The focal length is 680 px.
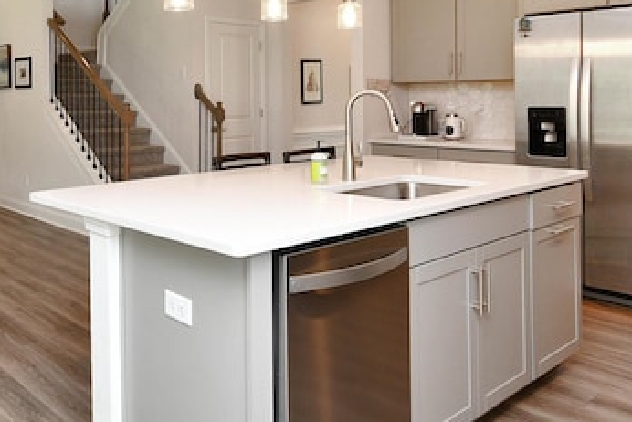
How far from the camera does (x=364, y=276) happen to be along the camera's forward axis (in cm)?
201

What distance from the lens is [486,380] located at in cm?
268

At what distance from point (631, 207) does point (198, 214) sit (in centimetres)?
306

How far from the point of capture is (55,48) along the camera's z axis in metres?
6.96

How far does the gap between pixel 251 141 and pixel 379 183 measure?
4.50m

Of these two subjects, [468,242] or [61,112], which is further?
[61,112]

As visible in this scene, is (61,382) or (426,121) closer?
(61,382)

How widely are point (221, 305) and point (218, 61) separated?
214 inches

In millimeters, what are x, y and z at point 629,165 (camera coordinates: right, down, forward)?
(1838, -276, 4116)

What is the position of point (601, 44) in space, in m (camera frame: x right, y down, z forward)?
(1.70, -1.00, 4.12)

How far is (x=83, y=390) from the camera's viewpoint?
3024mm

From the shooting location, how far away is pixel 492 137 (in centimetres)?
557

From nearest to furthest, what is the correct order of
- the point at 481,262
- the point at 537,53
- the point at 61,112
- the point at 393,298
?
the point at 393,298 → the point at 481,262 → the point at 537,53 → the point at 61,112

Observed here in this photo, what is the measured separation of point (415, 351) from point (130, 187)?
1267 millimetres

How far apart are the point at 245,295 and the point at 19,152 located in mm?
6566

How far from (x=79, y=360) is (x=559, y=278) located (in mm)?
2300

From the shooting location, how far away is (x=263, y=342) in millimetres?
1790

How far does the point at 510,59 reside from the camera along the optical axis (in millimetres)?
5068

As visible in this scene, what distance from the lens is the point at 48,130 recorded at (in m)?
6.86

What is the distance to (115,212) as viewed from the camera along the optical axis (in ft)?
6.80

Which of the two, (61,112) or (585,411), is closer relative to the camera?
(585,411)

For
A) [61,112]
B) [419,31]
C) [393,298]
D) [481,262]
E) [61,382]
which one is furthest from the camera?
[61,112]

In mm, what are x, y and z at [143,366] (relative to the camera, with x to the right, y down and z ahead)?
(-551, 492, 2170)
